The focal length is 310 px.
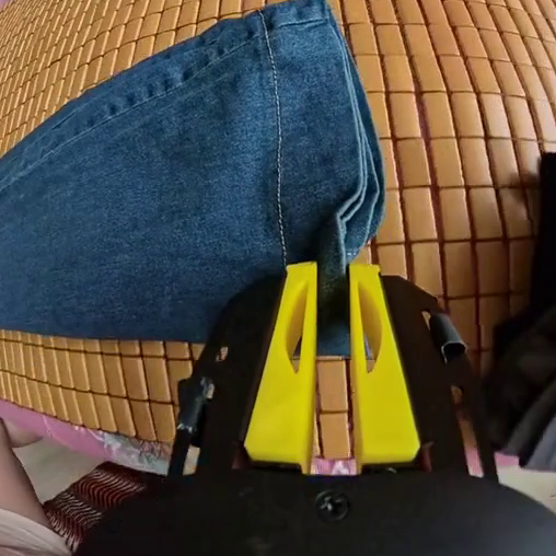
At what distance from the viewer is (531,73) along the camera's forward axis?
0.18 m

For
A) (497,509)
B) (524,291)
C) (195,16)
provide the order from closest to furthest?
(497,509) → (524,291) → (195,16)

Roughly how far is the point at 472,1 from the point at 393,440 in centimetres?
39.1

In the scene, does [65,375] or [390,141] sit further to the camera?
[65,375]

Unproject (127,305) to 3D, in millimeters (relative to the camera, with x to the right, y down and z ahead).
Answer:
(-122, 23, 237)

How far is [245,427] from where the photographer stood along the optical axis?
6.7 centimetres

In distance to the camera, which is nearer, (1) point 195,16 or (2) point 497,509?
(2) point 497,509

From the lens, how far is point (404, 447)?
0.187ft

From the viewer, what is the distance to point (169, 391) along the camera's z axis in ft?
0.93

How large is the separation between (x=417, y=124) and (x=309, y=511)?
25.9 cm

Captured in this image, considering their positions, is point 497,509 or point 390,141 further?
point 390,141

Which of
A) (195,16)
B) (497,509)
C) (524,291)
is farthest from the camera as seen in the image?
(195,16)

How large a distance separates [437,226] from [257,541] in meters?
0.23

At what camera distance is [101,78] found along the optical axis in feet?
1.01

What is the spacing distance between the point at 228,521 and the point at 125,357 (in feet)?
0.95

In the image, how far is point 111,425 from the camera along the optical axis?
11.96 inches

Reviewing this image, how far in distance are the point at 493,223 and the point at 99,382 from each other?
40.9cm

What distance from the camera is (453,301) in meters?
0.21

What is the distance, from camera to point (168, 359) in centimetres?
28.2

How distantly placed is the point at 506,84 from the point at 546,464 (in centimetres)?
31.5

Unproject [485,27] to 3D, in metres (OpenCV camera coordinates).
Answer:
(0.193, -0.250, 0.196)

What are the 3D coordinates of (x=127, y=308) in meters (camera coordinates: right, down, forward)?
(-0.122, 0.024, 0.237)

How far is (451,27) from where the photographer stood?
206 millimetres
